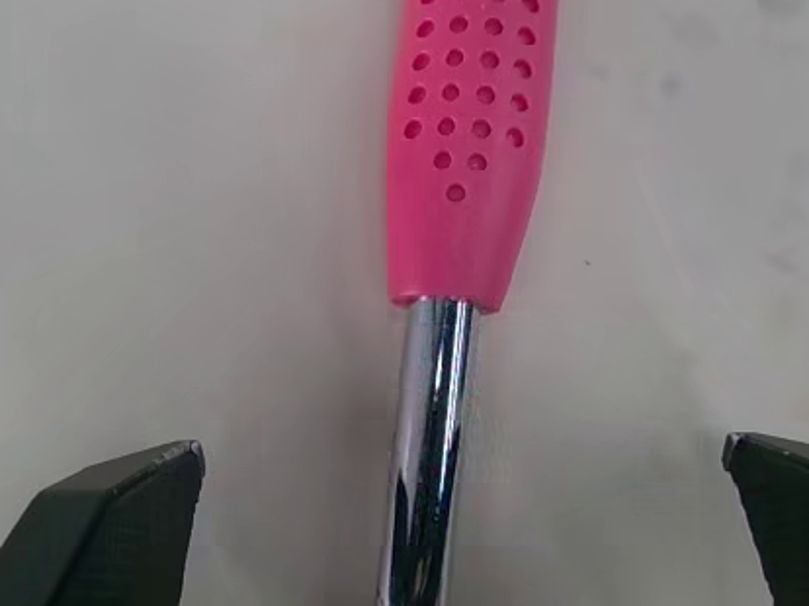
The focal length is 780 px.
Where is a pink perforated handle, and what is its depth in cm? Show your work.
Pixel: (471, 96)
Edges: (394, 103), (545, 117)
Apparent span = √((545 − 394)² + (117 − 103)²) = 152 px
True span ≈ 2.1 cm
Distance = focal length × true span ÷ apparent span = 780 × 2.1 ÷ 152 = 10.8 cm
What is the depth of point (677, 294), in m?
0.111
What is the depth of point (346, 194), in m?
0.111
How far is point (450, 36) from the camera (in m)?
0.104
